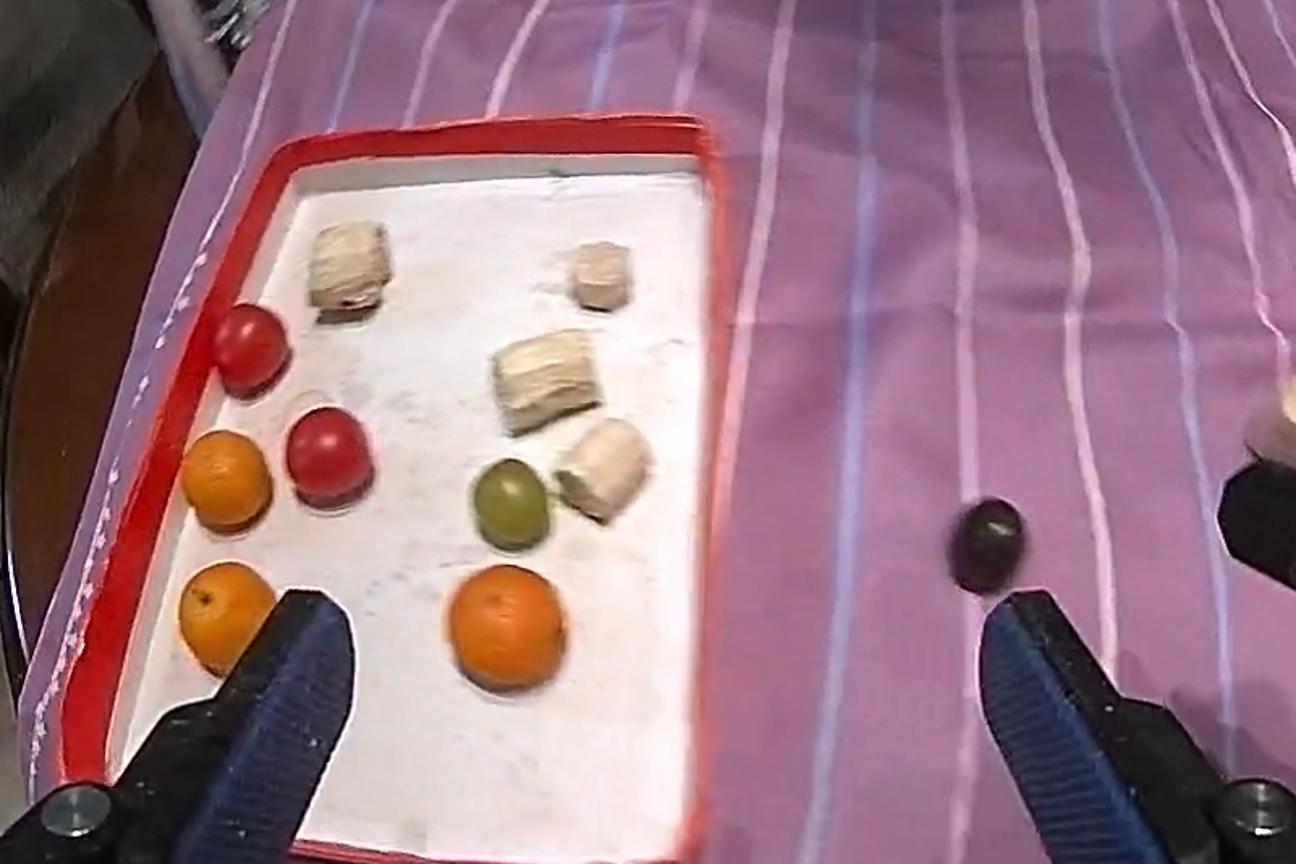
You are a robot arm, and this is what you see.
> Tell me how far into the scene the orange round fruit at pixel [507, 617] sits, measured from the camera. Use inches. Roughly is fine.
about 11 in
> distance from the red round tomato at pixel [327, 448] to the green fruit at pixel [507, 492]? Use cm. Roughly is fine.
about 7 cm
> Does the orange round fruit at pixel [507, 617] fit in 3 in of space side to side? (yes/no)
yes
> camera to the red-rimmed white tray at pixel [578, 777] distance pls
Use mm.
about 271 mm
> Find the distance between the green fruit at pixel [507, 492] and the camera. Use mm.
about 313 mm
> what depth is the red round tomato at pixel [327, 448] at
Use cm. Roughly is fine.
about 33 cm
